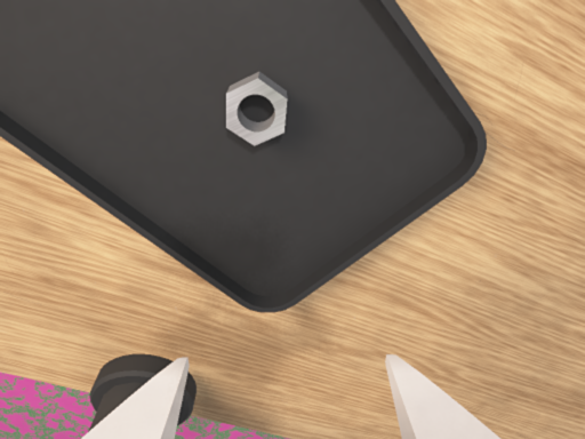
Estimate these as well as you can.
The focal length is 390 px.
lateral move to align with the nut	2 centimeters to the left
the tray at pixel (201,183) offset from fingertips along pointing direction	15 centimeters
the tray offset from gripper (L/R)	5 centimeters to the left
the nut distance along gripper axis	14 centimeters
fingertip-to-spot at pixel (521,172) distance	22 centimeters
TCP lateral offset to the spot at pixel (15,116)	16 centimeters to the left
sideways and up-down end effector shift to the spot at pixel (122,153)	10 centimeters to the left and 1 centimeter up
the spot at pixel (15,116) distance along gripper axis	15 centimeters
